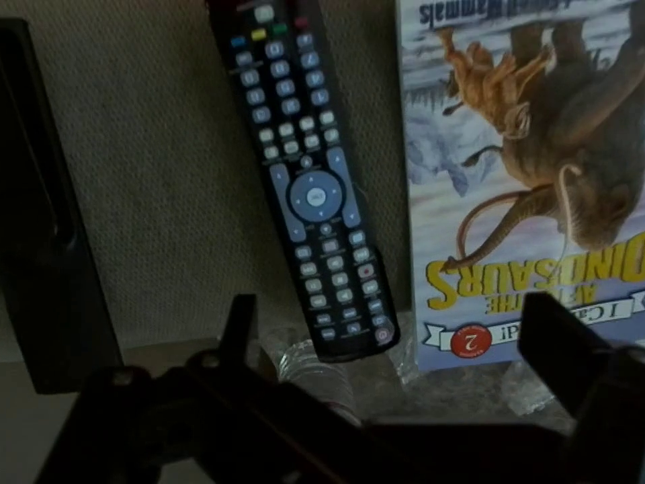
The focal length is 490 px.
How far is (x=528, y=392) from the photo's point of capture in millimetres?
515

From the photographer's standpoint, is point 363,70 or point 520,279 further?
point 520,279

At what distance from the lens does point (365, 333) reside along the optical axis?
269mm

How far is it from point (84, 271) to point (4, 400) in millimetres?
1069

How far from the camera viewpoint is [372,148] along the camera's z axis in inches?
10.24

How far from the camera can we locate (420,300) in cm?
29.4

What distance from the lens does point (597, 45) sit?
24.9cm

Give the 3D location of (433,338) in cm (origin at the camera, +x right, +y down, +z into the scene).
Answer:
(6.8, 5.9, 30.7)

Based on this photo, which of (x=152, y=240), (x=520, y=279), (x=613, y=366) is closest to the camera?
(x=613, y=366)

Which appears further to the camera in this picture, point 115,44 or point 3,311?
point 3,311

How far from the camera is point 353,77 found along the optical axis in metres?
0.249

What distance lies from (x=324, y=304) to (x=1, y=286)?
16.7cm

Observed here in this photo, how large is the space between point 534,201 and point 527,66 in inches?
2.82

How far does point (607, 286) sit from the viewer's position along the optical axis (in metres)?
0.303

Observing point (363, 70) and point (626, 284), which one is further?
point (626, 284)

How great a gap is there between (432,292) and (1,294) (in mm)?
246

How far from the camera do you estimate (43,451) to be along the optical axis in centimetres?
115.0

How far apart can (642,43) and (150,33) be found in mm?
240

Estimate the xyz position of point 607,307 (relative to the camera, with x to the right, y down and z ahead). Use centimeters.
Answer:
(17.3, 4.0, 30.9)

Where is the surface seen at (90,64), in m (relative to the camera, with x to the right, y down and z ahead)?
(-0.113, -0.086, 0.235)

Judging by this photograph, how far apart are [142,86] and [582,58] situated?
21.7cm

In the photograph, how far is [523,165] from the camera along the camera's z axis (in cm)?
26.8

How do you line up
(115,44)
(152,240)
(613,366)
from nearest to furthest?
(613,366), (115,44), (152,240)
